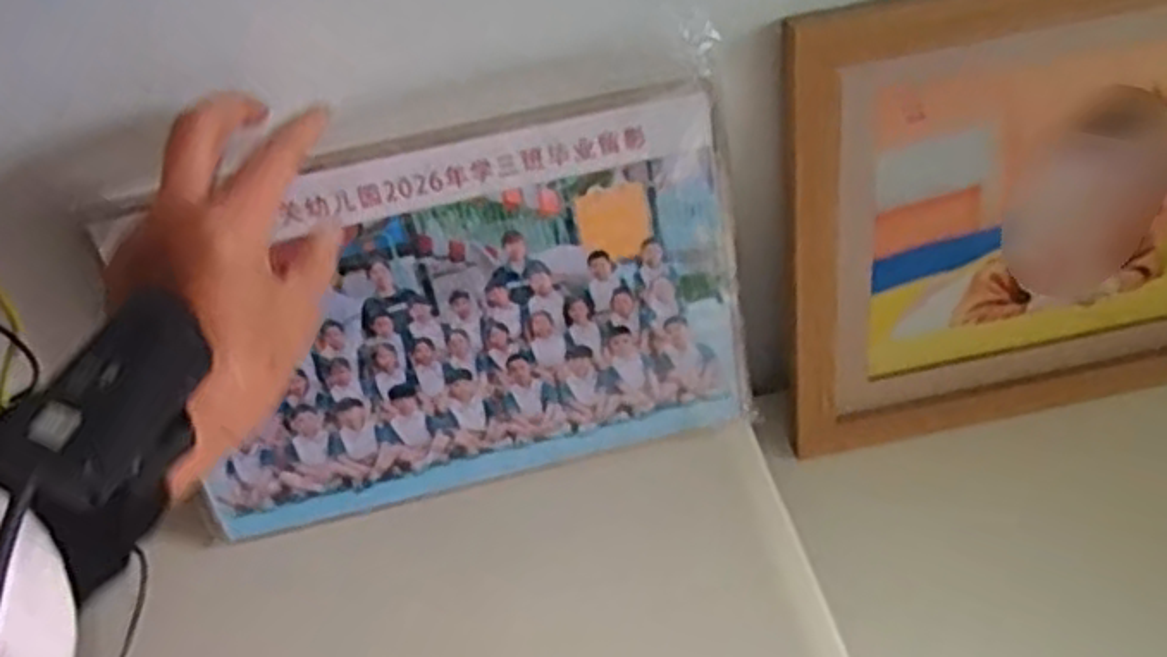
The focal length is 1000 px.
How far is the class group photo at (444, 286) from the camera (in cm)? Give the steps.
Endpoints: (206, 485), (743, 360)
Physical size ≈ 28.4 cm
Apparent size = √((743 - 206)² + (485 - 360)²) = 551 px
Depth = focal length · physical size / apparent size = 1000 · 28.4 / 551 = 51.5 cm
